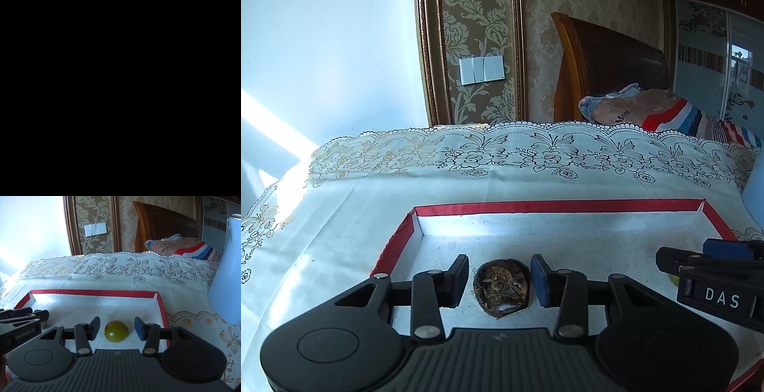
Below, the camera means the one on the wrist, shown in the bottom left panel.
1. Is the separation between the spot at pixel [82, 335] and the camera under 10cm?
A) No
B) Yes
B) Yes
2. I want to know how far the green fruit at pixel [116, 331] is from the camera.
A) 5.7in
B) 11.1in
A) 5.7in
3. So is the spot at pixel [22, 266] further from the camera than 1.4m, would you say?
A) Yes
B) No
B) No
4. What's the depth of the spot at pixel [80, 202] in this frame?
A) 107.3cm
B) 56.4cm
B) 56.4cm
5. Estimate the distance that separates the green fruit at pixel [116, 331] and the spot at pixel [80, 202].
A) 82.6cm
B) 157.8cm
A) 82.6cm
